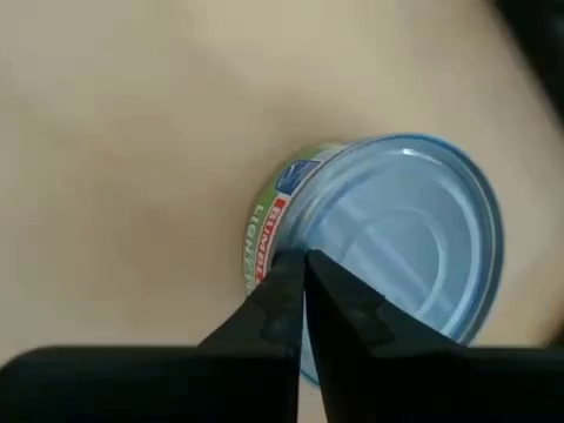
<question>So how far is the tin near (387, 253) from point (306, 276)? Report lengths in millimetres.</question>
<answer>41 mm.</answer>
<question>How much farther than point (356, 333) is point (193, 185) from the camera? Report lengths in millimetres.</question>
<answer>54 mm.</answer>
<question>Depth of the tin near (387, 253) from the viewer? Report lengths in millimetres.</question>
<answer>123 mm.</answer>
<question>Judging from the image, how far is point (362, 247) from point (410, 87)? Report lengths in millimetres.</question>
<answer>60 mm.</answer>
